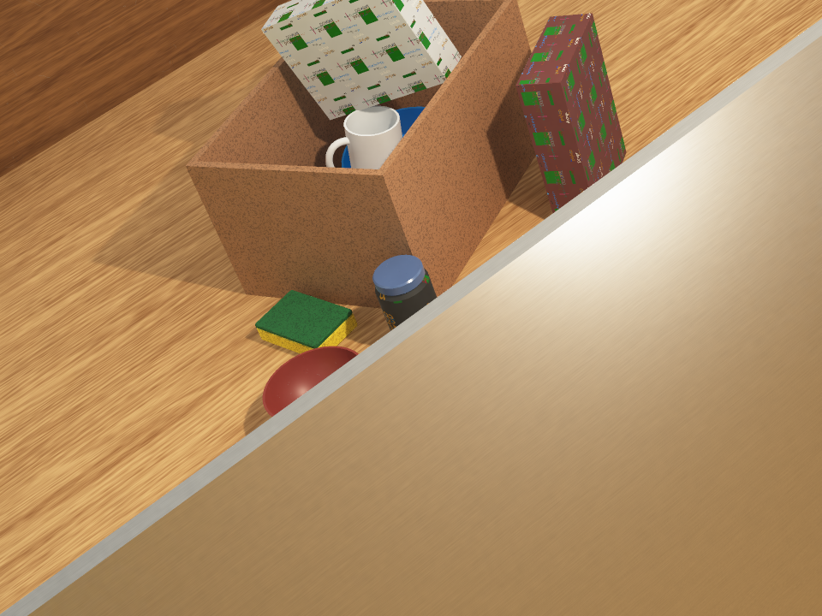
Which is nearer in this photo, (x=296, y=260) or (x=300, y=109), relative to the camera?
(x=296, y=260)

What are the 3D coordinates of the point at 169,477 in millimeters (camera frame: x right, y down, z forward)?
(-291, 205, 1763)

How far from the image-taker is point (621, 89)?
2.126 meters

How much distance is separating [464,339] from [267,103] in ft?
2.778

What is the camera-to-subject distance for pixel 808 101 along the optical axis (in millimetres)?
1391

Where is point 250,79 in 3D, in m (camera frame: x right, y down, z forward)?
(-0.273, -0.388, 2.488)

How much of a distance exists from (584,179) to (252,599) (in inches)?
32.85

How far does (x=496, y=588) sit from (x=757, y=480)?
359 mm

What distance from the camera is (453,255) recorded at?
188.3cm

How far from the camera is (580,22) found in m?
1.857

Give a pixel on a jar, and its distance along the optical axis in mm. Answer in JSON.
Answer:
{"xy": [402, 288], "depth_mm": 1748}

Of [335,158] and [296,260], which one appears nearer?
[296,260]

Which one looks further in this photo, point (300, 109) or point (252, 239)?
point (300, 109)

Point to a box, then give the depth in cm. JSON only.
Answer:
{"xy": [361, 50], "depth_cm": 191.4}

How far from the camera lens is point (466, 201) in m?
1.900

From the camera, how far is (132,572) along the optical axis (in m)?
1.128

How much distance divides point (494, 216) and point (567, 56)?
264 millimetres

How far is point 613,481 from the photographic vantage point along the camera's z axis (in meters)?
1.436

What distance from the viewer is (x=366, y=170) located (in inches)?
68.53
